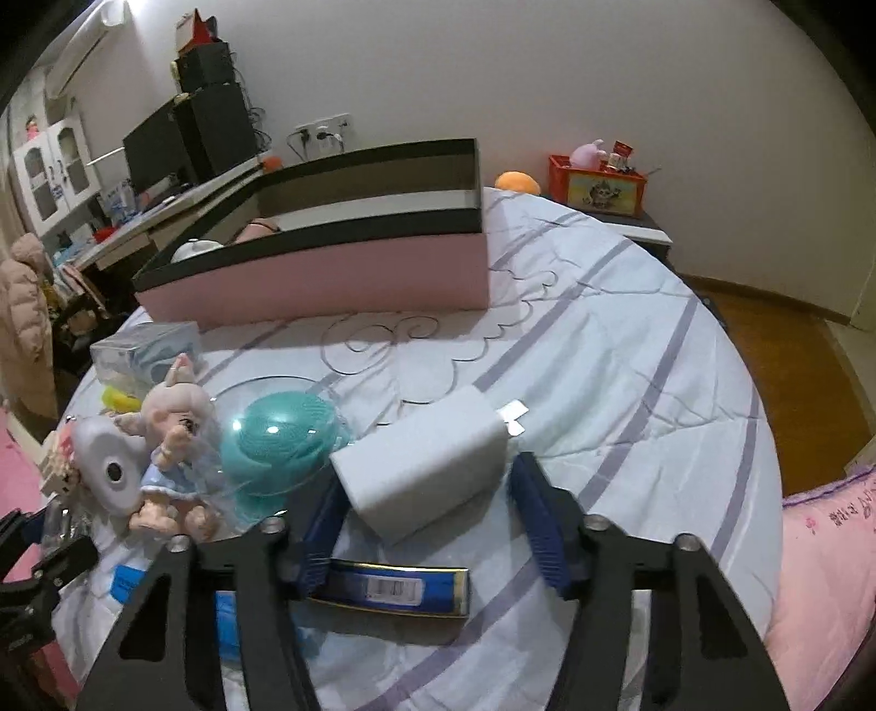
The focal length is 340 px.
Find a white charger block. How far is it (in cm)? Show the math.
Location: (427, 462)
Opposite edges: (351, 504), (505, 422)
Span in pixels = √((505 − 351)² + (504 − 422)²) = 174 px
True span ≈ 5.0 cm
Depth = focal length × true span ÷ span in pixels = 340 × 5.0 ÷ 174 = 9.8 cm
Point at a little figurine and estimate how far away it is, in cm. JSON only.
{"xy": [178, 408], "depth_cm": 11.6}
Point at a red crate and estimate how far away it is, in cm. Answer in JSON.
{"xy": [591, 191], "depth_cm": 92.0}
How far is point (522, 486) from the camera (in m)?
0.101
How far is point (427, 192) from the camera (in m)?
0.326
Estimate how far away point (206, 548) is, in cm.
6.5
